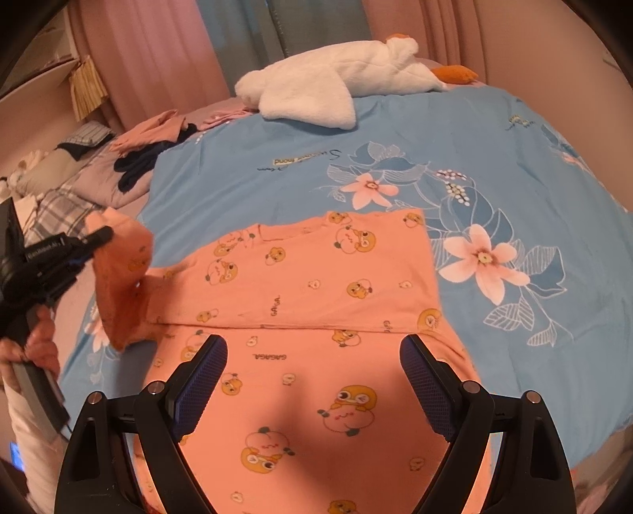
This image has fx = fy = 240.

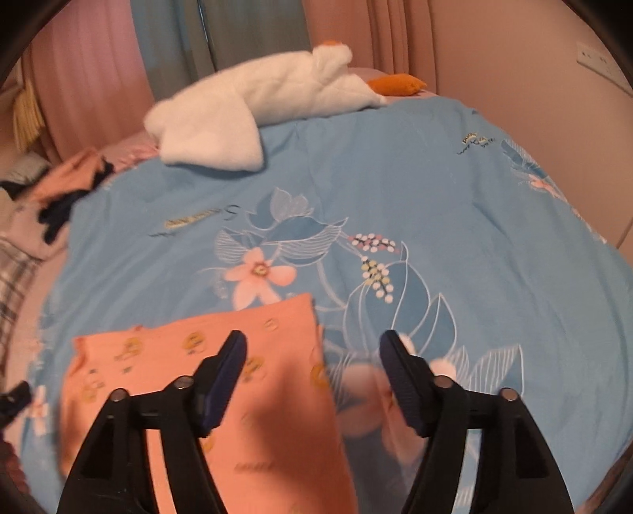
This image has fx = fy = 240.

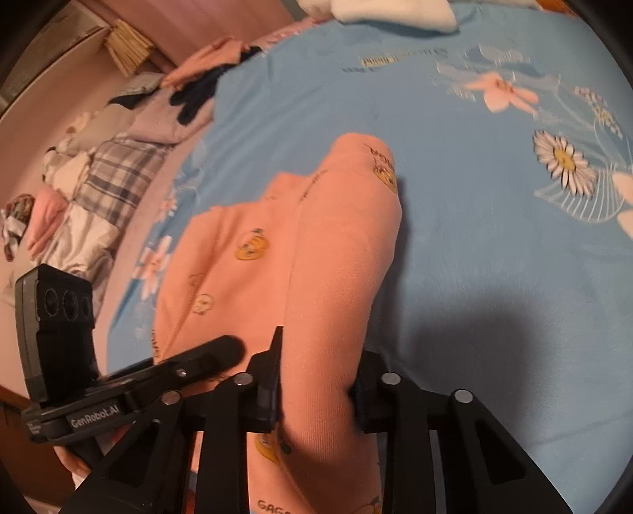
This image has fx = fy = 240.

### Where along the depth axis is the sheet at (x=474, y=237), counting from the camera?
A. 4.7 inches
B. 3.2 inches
A

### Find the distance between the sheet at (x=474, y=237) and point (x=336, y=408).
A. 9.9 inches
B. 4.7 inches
B

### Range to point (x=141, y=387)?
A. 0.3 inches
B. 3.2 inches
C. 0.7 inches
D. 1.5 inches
B

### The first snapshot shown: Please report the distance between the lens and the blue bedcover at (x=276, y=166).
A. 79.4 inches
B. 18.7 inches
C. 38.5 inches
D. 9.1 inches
B

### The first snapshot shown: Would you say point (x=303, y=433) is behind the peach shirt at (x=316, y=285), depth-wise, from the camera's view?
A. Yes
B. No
B

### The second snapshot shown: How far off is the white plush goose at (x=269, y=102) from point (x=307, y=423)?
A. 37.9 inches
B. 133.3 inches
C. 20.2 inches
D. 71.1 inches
C

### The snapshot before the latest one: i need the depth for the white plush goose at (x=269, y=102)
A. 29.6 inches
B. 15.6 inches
B

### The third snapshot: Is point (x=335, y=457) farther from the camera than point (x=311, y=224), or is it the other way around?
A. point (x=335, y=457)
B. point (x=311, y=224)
B

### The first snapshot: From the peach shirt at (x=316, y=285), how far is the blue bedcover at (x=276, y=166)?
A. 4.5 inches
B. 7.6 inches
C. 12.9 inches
C

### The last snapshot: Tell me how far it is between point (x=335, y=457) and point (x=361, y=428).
0.6 inches.

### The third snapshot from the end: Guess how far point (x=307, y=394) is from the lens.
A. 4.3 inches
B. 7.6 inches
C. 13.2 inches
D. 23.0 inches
B

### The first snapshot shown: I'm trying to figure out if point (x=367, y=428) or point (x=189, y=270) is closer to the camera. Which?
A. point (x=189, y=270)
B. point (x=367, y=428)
B

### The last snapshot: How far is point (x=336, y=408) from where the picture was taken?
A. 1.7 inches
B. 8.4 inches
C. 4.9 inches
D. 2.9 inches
D

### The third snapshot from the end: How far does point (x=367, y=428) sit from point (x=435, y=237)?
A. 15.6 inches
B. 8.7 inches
B

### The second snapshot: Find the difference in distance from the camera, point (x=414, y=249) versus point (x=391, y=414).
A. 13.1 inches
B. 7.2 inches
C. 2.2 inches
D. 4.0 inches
D

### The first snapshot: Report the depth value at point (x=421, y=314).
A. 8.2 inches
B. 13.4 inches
A

